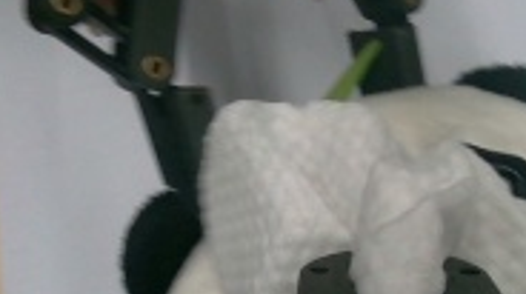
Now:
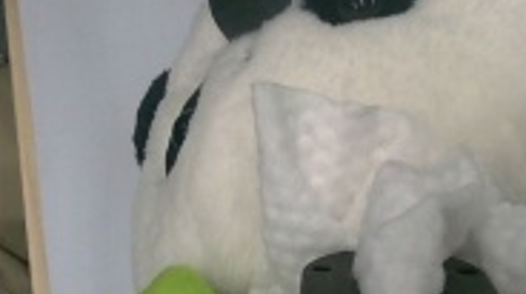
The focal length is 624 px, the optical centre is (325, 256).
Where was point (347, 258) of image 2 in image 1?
moved
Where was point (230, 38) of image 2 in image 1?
moved
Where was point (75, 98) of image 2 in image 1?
[44, 209]
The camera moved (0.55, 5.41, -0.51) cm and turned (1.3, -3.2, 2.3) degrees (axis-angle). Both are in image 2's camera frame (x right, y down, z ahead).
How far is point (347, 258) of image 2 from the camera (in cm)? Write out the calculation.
In image 1: it moved, so can't triangulate
Depth ~ 10.8 cm
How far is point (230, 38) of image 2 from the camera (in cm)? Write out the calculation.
In image 1: it moved, so can't triangulate
Depth ~ 15.2 cm
